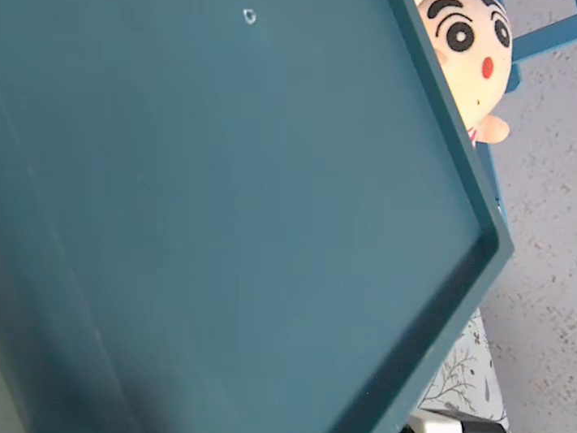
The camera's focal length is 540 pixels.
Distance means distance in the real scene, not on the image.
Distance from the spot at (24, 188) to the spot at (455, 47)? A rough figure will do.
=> 437 millimetres
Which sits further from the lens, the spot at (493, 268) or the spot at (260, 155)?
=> The spot at (493, 268)
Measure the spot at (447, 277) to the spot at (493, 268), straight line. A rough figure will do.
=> 25 millimetres
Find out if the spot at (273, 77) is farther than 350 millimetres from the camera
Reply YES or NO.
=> NO
